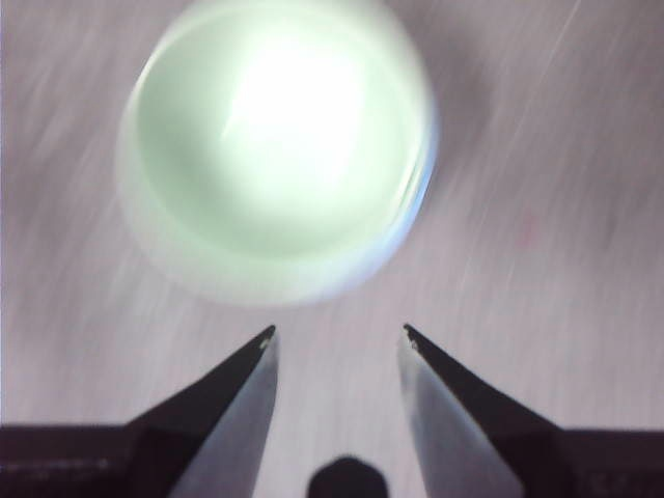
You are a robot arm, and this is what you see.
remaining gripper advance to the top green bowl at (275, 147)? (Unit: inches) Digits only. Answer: 6.0
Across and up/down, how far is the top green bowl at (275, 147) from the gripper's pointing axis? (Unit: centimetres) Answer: 3.6 to the left / 3.1 up
